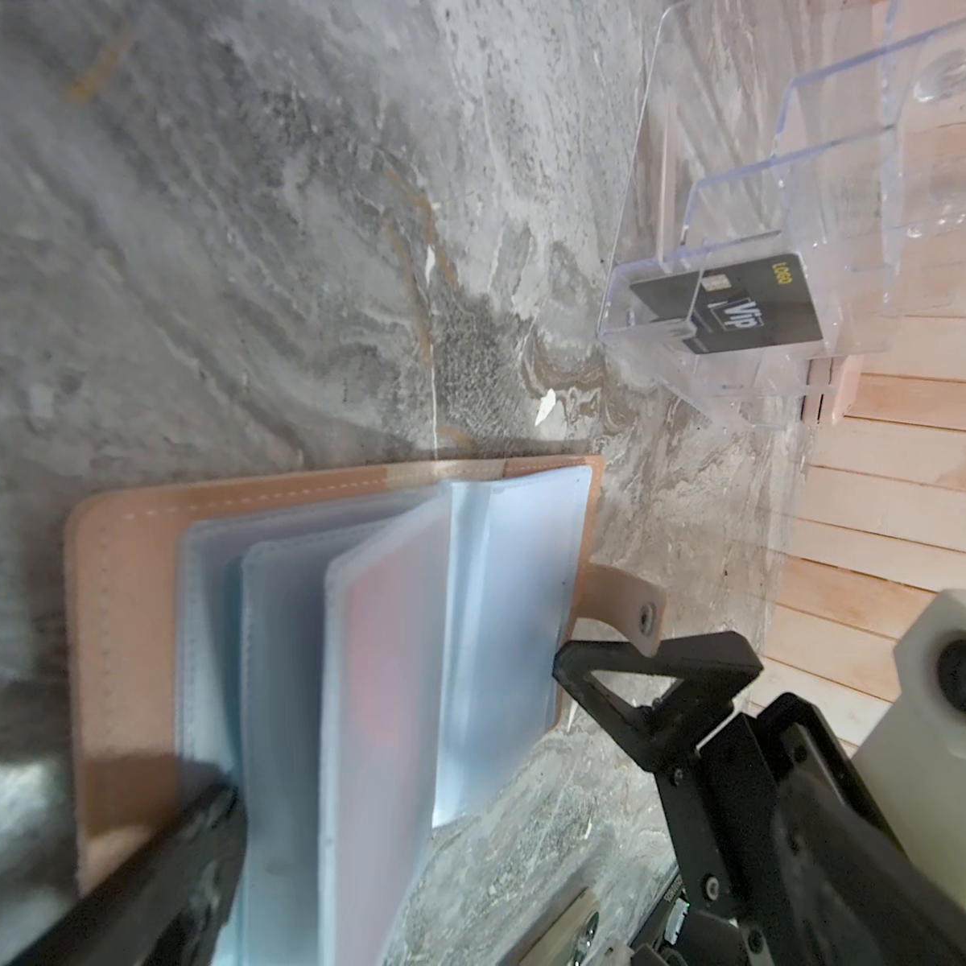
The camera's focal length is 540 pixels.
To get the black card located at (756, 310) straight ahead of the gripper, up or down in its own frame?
Up.
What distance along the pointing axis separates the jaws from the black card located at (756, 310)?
14.9 cm.
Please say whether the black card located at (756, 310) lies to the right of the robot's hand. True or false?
True.
